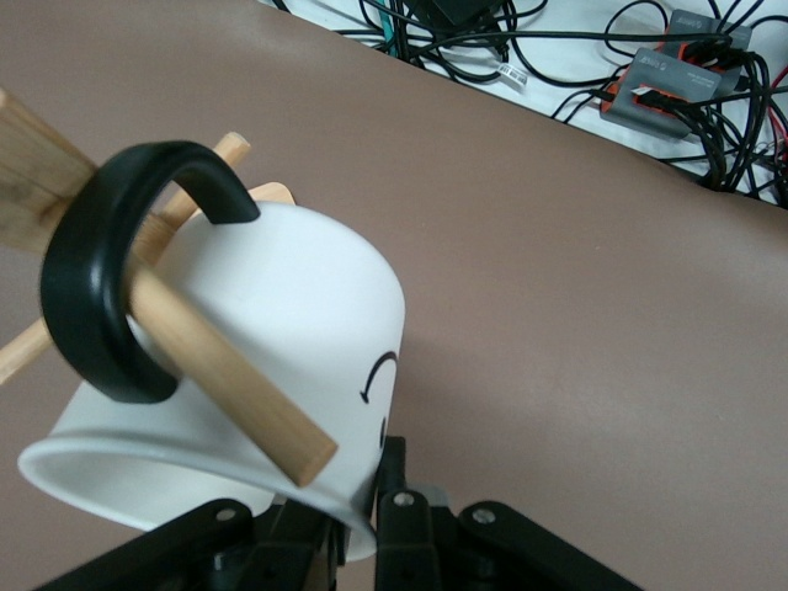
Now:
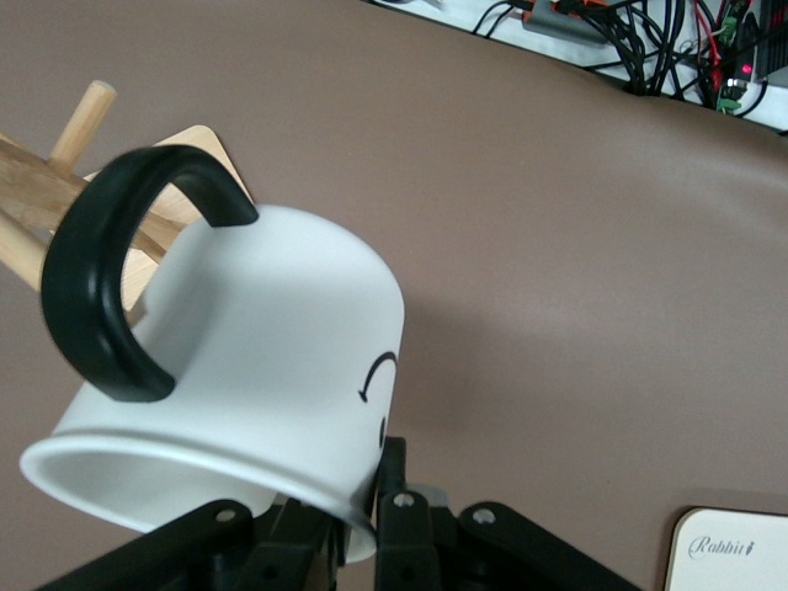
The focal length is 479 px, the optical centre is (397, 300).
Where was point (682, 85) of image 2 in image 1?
[758, 185]
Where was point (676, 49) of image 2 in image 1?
[752, 149]
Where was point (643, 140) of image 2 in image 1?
[719, 235]
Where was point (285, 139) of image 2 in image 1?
[358, 204]
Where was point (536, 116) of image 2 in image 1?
[612, 202]
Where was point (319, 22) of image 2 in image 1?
[403, 96]
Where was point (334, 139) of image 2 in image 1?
[408, 209]
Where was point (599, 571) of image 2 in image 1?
on the gripper
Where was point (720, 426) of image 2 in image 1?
out of view
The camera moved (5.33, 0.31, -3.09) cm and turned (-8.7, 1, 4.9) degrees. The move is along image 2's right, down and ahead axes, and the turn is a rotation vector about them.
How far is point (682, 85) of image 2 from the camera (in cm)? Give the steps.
In image 1: (758, 185)
Lens distortion: small
Without the rotation = (758, 185) rotated by (8.7, -1, -4.9) degrees = (750, 75)
Parallax in x = 750 - 682 = 68 px
Pixels from centre = 750 - 397 = 353 px
Depth = (focal length · move right - pixels from centre · move ahead) / parallax = (479 · 5.33 - 353 · (-3.09)) / 68 = (2553.07 - (-1090.77)) / 68 = 3643.84 / 68 = 53.6 cm
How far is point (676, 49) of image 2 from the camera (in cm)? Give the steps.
In image 1: (752, 149)
Lens distortion: small
Without the rotation = (752, 149) rotated by (8.7, -1, -4.9) degrees = (744, 35)
Parallax in x = 744 - 676 = 68 px
Pixels from centre = 744 - 397 = 347 px
Depth = (focal length · move right - pixels from centre · move ahead) / parallax = (479 · 5.33 - 347 · (-3.09)) / 68 = (2553.07 - (-1072.23)) / 68 = 3625.3 / 68 = 53.3 cm
